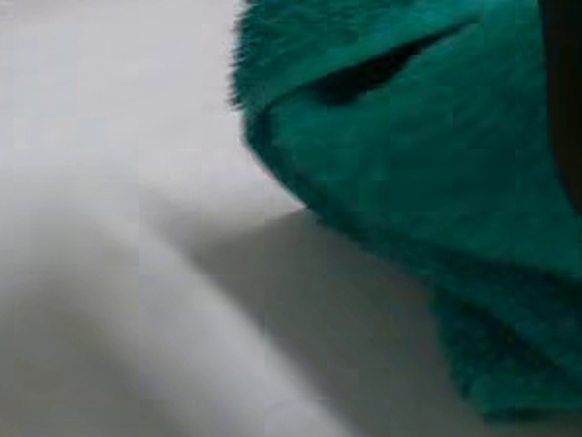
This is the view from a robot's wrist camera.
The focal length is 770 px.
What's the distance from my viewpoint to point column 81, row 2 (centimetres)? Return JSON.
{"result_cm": 47.8}
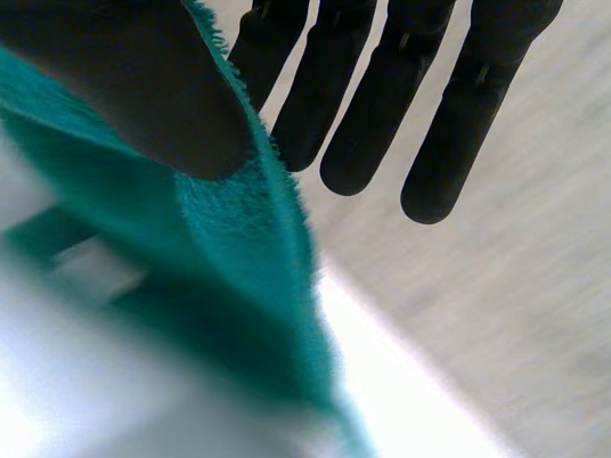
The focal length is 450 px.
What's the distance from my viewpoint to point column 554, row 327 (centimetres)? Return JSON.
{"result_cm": 56.3}
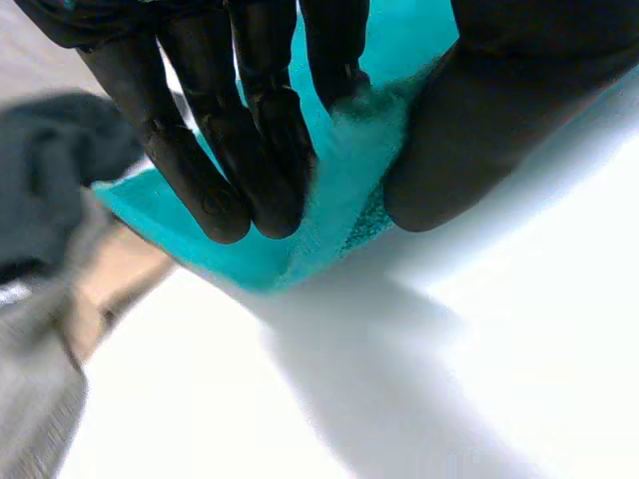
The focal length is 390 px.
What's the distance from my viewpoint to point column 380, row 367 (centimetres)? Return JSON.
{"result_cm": 21.3}
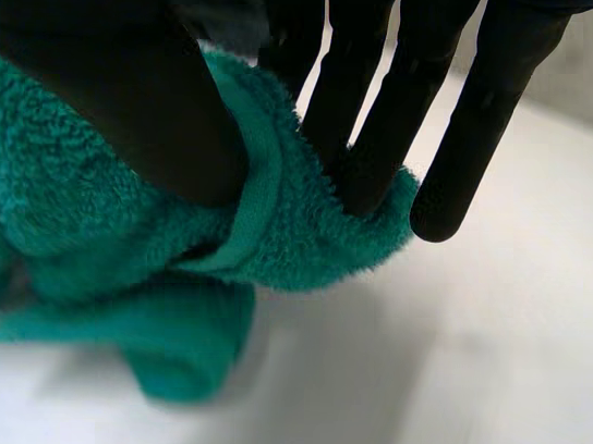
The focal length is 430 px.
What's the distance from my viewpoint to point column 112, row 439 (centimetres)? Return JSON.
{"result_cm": 15.8}
